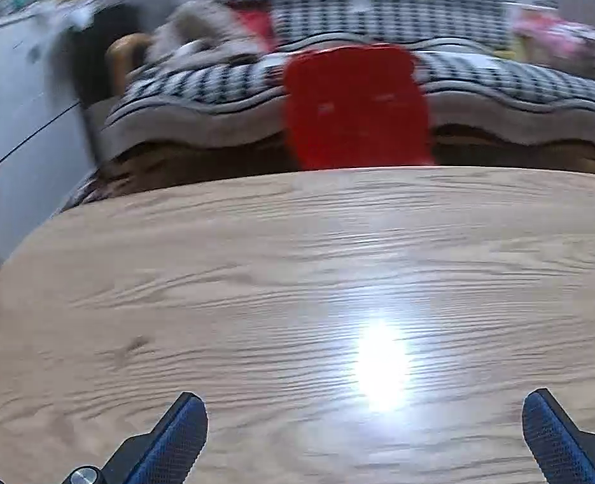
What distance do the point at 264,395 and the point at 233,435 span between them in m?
0.04

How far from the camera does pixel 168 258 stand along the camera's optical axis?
406 millimetres

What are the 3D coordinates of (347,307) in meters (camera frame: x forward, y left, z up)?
(0.323, -0.042, -0.055)

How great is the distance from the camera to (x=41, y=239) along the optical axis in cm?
48.8

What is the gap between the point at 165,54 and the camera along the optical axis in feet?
3.93

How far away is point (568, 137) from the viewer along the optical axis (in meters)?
0.95

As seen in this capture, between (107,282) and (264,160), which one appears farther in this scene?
(264,160)

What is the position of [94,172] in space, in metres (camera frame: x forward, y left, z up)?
(1.647, 0.961, 0.340)

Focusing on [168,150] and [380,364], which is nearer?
[380,364]

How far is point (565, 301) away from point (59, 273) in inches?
21.66

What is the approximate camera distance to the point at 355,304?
32.5 cm

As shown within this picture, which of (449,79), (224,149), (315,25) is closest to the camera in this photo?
(449,79)

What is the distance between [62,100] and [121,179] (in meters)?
0.47

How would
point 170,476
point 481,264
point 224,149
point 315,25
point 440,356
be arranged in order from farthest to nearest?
point 315,25 > point 224,149 > point 481,264 > point 440,356 > point 170,476

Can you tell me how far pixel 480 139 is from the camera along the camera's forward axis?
996 millimetres

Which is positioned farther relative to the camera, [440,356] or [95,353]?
[95,353]

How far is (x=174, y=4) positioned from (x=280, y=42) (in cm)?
49.8

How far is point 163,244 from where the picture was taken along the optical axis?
430 mm

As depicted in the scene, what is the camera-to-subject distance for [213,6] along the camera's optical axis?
1.26 meters

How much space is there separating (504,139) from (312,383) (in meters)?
1.00

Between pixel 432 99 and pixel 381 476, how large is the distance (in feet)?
3.17

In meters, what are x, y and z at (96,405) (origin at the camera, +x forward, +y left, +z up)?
(0.264, 0.166, -0.122)

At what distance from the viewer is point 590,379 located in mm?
225
